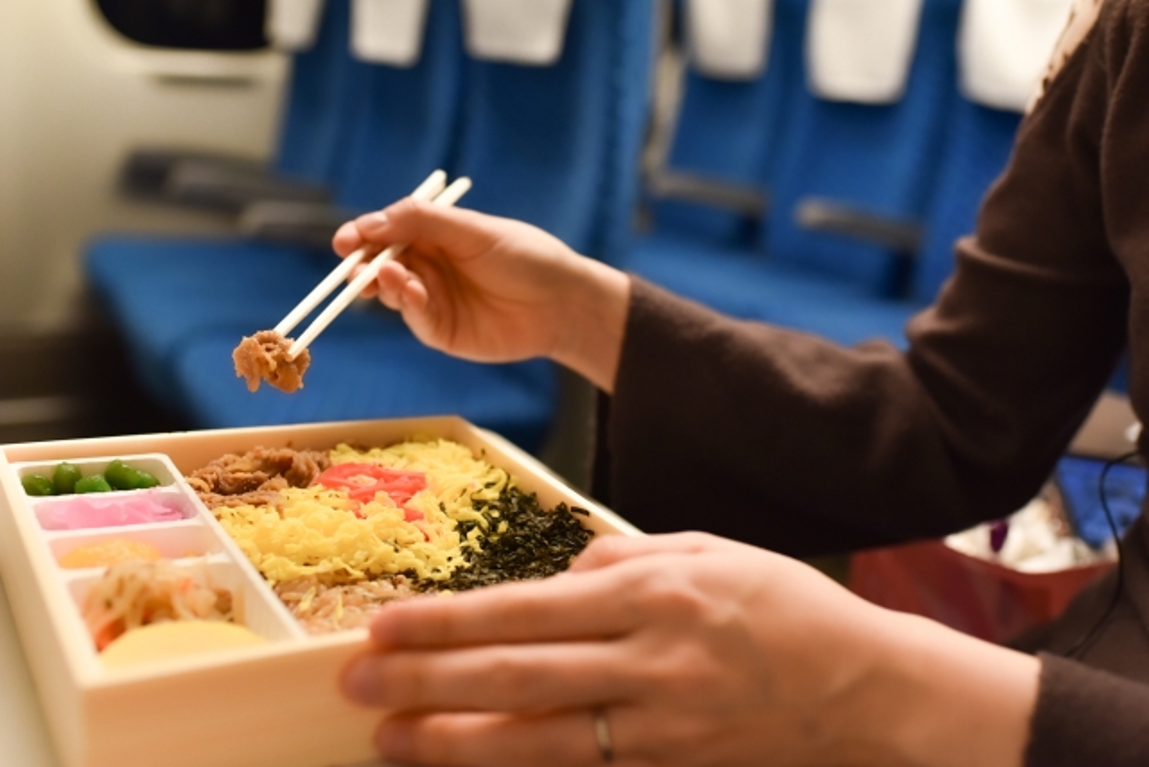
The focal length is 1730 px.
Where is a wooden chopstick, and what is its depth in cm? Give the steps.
Pixel: (368, 275)
Opposite edges: (288, 356), (469, 178)
Span in pixels = sqrt((469 - 288)^2 + (356 - 178)^2) = 254 px
Physical span: about 14.6 cm
Distance = focal length * physical span / span in pixels = 1730 * 14.6 / 254 = 99.4 cm
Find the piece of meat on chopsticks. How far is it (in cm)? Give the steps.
Pixel: (270, 361)
Opposite edges: (232, 352), (302, 372)
Span in pixels = sqrt((302 - 232)^2 + (372 - 352)^2) = 73 px
Physical span: about 4.0 cm
Distance = focal length * physical span / span in pixels = 1730 * 4.0 / 73 = 94.8 cm
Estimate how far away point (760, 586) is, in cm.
75.9
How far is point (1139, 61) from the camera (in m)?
0.981
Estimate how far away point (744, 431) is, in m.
1.075
